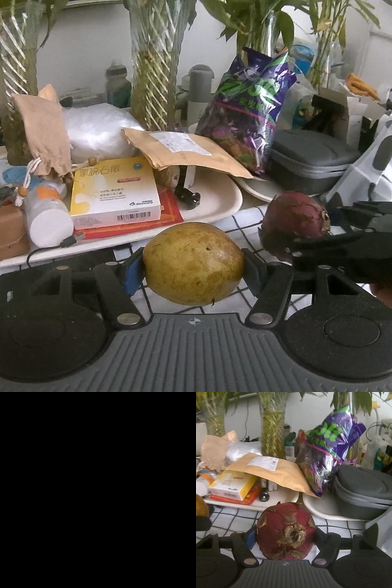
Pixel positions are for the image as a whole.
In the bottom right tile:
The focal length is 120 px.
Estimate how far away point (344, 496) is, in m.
0.187
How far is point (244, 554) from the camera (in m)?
0.063
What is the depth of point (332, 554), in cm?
6.2
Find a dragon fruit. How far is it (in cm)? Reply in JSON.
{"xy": [285, 531], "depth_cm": 10.0}
